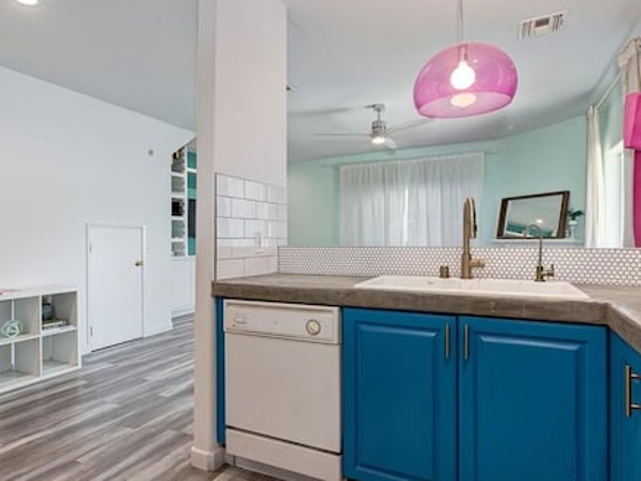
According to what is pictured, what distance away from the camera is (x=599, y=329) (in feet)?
4.68

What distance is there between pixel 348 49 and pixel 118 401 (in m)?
3.02

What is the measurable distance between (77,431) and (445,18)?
11.1 feet

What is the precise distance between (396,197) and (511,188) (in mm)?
1313

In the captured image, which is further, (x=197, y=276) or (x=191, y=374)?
(x=191, y=374)

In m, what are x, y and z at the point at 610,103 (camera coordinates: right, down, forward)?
(2.10, -1.00, 3.36)

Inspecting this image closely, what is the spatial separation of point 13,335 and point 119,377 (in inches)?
33.9

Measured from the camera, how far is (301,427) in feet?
6.06

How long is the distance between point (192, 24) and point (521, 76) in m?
2.67

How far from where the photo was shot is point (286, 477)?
77.5 inches

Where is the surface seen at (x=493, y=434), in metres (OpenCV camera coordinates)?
(0.60, 0.68, 1.56)

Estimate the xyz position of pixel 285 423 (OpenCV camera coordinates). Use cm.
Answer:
(-16, 81, 188)

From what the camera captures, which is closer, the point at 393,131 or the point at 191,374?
the point at 191,374

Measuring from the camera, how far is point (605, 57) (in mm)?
3350

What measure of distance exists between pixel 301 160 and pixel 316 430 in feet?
15.1

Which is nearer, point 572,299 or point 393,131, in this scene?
point 572,299

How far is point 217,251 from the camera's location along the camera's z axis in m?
2.06

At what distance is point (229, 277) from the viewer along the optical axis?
2130 millimetres

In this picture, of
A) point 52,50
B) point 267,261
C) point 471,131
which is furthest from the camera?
point 471,131

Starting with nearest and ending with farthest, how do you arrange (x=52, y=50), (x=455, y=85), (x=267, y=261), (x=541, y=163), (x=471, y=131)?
(x=455, y=85)
(x=267, y=261)
(x=52, y=50)
(x=541, y=163)
(x=471, y=131)

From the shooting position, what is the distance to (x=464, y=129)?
15.2ft

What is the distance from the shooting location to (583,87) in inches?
148

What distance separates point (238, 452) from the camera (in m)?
1.98
